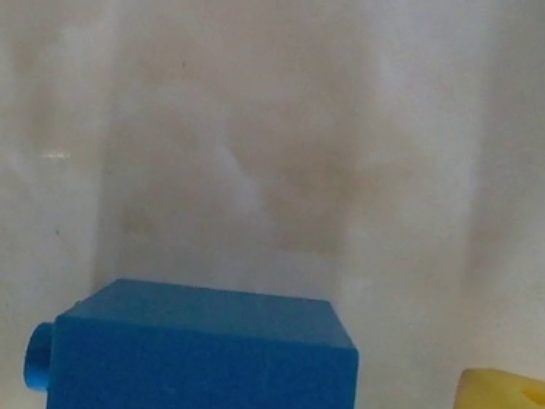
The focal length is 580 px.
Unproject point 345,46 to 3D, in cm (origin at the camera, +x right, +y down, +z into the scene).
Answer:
(1.3, -2.8, 10.2)

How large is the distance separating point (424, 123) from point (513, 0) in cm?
2.6

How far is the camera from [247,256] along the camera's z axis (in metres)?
0.103

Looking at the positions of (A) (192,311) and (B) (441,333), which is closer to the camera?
(A) (192,311)

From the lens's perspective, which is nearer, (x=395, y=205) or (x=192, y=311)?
(x=192, y=311)

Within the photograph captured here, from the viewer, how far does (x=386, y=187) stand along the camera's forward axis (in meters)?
0.103

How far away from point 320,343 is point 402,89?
0.050m

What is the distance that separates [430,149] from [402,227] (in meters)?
0.014

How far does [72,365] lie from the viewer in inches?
2.82

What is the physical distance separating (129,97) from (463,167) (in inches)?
2.38

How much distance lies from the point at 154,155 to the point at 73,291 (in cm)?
2.9

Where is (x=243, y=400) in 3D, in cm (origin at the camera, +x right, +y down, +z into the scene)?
(-0.4, 2.4, 7.2)

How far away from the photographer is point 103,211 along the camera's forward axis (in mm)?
102

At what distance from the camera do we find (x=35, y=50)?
0.101 metres

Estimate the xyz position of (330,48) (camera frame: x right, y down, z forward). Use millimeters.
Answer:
(10, -28, 102)

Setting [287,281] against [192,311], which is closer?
[192,311]

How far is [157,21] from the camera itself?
10.1 cm

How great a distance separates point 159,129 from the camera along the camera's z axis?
10.2 centimetres

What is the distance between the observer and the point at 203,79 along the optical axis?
10.2 centimetres

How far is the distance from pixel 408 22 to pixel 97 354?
75mm

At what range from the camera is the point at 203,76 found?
4.01 inches
